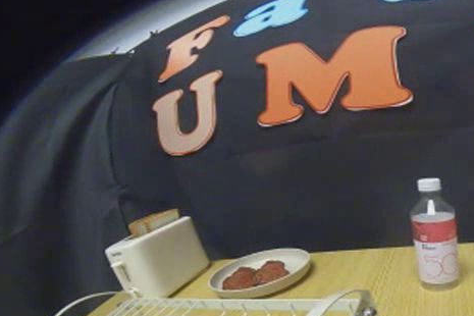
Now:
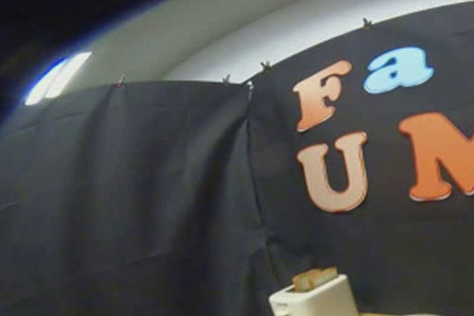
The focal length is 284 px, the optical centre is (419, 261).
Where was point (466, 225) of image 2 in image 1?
[320, 147]
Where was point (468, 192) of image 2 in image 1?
[320, 111]
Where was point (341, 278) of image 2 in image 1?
[183, 220]
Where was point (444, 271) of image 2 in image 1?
[298, 202]
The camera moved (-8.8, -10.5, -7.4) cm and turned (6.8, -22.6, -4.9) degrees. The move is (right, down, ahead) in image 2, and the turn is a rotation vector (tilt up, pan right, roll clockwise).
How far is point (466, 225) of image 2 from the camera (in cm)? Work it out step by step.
Match in image 1: (320, 147)
Lens distortion: too large to triangulate
Depth by eye ≈ 73.1 cm
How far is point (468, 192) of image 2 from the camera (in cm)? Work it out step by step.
Match in image 1: (320, 111)
Lens distortion: too large to triangulate
Depth by eye ≈ 70.8 cm
